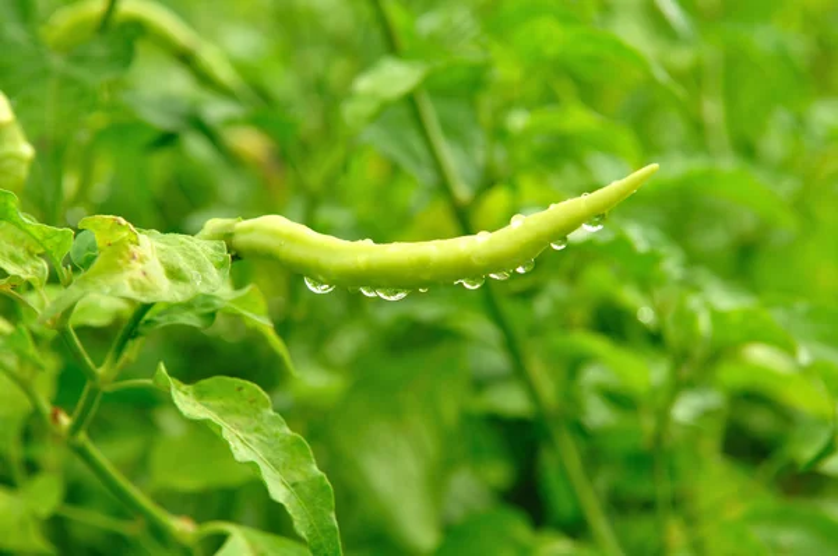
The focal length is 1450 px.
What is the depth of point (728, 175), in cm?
46.7
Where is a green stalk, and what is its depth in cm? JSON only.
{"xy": [101, 373], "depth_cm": 33.3}
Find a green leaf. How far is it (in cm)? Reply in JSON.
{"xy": [145, 266], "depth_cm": 29.4}
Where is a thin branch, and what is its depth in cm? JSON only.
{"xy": [127, 491], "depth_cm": 35.6}
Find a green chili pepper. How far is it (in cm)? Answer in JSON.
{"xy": [418, 257], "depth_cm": 30.2}
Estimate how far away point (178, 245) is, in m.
0.305
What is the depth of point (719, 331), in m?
0.442
